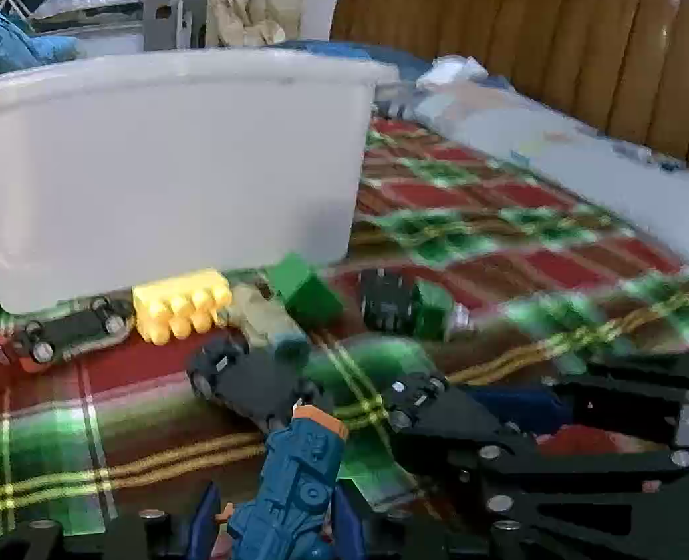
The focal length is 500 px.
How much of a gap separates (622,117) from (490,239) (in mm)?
684

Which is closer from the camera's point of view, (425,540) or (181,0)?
(425,540)

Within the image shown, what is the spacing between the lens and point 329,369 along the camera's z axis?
0.764ft

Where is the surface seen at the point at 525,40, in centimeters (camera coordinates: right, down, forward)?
(43.3, -57.5, 101.4)

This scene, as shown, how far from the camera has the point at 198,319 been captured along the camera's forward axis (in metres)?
0.242

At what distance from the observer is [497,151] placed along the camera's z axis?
708 mm

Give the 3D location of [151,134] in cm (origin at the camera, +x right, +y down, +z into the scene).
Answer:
(-9.7, -8.0, 24.0)

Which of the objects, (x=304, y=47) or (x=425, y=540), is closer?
(x=425, y=540)

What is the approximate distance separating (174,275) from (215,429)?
0.419 ft

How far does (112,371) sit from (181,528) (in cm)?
13.7

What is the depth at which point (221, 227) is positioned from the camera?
0.289 m

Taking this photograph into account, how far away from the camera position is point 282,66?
254 millimetres

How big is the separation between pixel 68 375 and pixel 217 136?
147 mm

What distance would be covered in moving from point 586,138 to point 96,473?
0.793m

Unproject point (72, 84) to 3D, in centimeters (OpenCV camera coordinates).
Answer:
(-12.6, -10.2, 20.3)

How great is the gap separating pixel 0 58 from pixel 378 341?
616 mm

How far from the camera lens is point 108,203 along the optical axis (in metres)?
0.246

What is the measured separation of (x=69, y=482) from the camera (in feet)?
0.508

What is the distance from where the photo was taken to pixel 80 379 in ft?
0.663

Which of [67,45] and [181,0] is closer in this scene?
[67,45]

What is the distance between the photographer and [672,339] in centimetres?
31.9

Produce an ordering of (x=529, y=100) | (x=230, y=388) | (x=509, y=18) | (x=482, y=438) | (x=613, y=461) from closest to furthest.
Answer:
(x=613, y=461) → (x=482, y=438) → (x=230, y=388) → (x=529, y=100) → (x=509, y=18)

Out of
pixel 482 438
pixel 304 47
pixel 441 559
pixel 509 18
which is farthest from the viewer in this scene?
pixel 304 47
